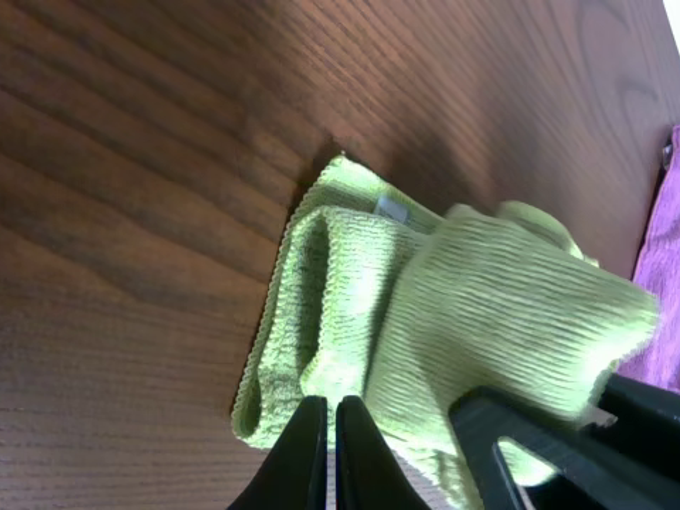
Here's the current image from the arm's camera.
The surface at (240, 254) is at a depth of 0.159 m.
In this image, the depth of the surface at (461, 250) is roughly 0.150 m.
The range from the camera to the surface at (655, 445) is 0.149 m.
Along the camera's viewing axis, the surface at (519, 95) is 0.271 m out.
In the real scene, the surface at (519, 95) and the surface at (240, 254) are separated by 0.201 m, point to point.
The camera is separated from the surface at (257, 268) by 0.165 m.
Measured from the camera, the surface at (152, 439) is 0.147 m away.
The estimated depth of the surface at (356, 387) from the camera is 0.159 m.
